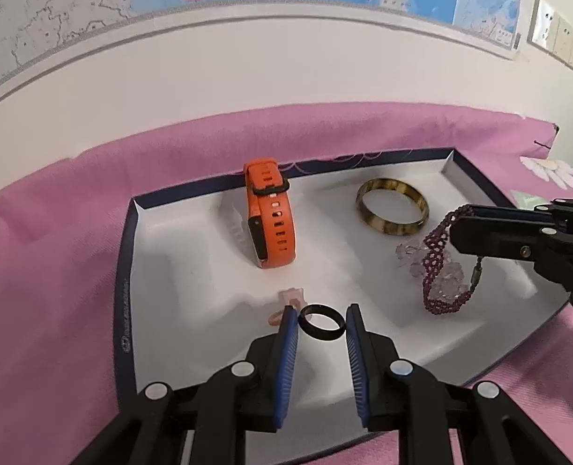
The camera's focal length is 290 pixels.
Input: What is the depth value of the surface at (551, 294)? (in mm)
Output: 152 mm.
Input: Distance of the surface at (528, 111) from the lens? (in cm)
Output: 35.4 cm.
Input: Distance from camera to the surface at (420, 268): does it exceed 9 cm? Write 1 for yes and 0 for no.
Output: 1
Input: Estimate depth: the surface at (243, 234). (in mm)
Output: 205 mm.
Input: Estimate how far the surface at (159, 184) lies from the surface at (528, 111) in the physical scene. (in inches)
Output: 23.5 in.
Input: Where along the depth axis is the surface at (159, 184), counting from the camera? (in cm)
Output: 26.3 cm.
